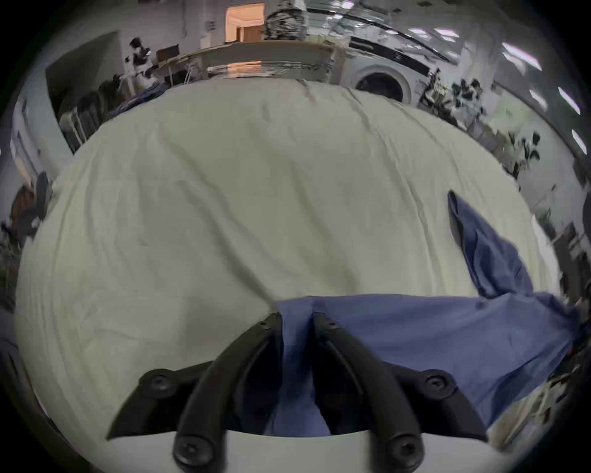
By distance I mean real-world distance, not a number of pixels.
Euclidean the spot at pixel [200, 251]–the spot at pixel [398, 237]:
165 mm
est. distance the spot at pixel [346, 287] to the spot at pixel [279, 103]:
335 mm
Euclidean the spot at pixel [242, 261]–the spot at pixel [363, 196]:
125 mm
